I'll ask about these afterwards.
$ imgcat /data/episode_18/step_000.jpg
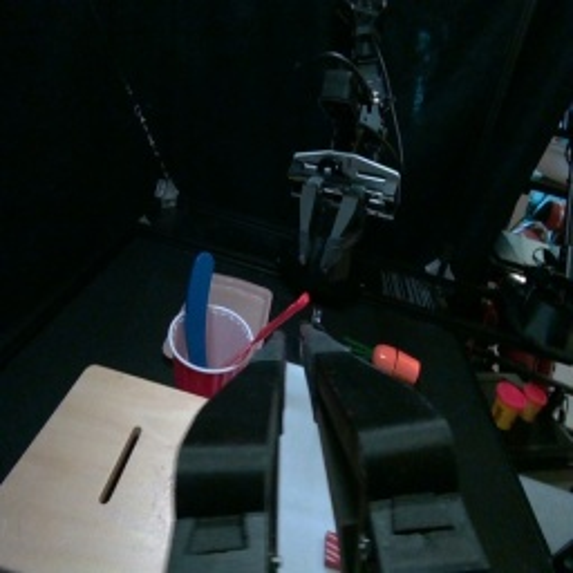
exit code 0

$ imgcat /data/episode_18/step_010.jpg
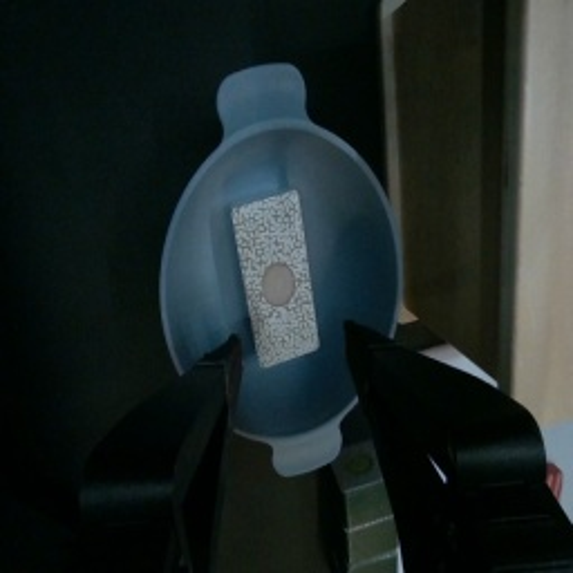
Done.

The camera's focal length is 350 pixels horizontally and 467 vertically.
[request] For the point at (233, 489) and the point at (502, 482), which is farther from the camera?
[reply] the point at (233, 489)
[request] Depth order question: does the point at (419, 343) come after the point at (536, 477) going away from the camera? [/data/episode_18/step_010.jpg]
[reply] yes
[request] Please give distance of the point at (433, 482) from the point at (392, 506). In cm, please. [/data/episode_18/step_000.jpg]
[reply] around 0.9 cm
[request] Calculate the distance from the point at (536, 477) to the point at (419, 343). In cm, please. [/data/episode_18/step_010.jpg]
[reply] around 17.6 cm
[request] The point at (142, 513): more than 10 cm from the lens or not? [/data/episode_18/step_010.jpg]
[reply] no
